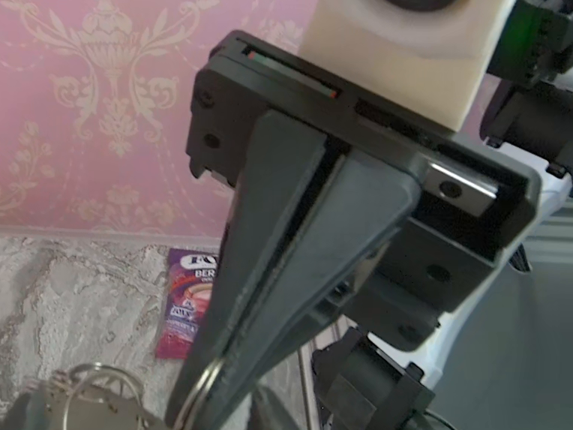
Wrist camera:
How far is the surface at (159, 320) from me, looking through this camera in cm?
64.3 cm

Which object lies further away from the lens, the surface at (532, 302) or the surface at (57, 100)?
the surface at (532, 302)

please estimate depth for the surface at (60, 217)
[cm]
77.1 cm

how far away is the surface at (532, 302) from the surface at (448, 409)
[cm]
20.2 cm

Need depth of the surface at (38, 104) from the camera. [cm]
64.3 cm

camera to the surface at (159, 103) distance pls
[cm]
66.4 cm

